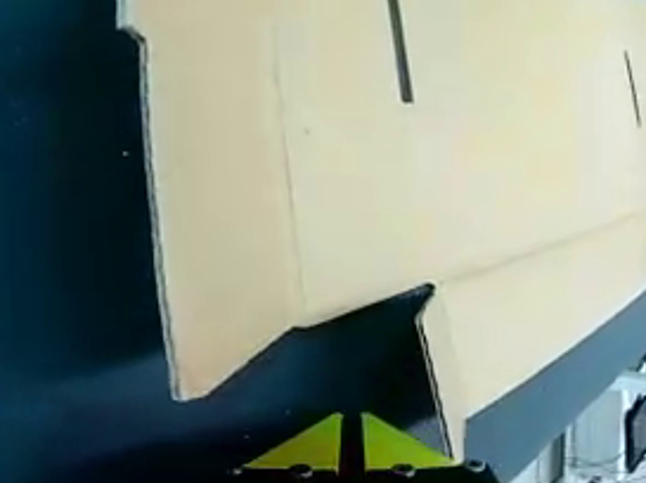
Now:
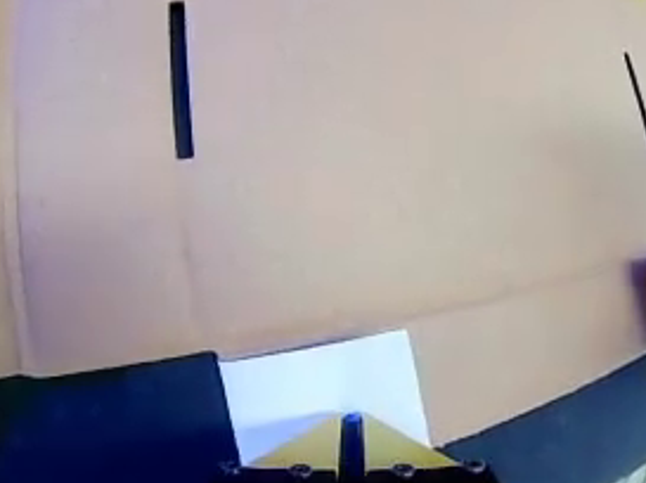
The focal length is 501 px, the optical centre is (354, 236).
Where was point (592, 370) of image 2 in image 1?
[610, 297]
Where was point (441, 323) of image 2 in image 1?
[550, 258]
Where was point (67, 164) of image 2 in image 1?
[321, 95]
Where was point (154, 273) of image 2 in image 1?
[397, 209]
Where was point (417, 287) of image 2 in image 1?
[536, 227]
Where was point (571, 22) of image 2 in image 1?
[600, 22]
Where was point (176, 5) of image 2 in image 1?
out of view
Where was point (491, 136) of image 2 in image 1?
[566, 112]
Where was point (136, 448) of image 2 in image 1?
[373, 375]
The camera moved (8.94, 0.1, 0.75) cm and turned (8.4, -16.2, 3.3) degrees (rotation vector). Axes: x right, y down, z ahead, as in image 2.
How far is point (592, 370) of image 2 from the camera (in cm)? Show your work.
Same point in image 1: (610, 297)
Lens distortion: too large to triangulate
Estimated depth ~ 15.0 cm
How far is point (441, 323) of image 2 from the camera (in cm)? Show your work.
Same point in image 1: (550, 258)
Lens distortion: too large to triangulate
Estimated depth ~ 13.2 cm
